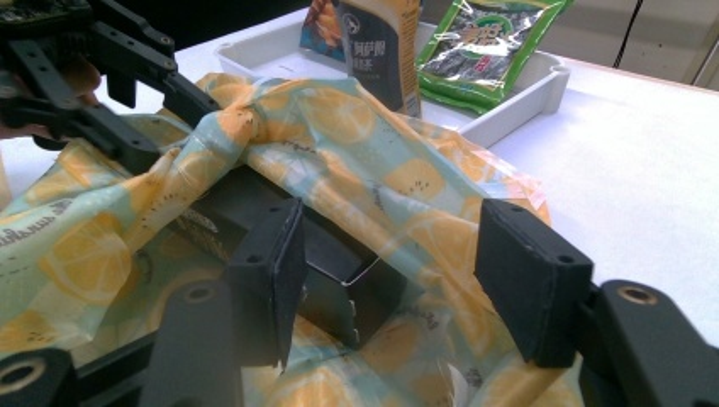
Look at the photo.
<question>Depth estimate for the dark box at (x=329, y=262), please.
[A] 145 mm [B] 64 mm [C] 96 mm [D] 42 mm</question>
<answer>A</answer>
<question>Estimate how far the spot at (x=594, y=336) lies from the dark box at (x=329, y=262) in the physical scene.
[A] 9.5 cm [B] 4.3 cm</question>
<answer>A</answer>
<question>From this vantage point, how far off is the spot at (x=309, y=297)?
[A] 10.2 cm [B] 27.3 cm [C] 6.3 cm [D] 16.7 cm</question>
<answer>D</answer>
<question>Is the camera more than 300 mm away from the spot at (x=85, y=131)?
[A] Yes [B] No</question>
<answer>B</answer>
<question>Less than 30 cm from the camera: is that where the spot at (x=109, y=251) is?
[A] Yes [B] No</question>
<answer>A</answer>
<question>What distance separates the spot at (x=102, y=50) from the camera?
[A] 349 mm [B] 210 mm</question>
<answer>B</answer>
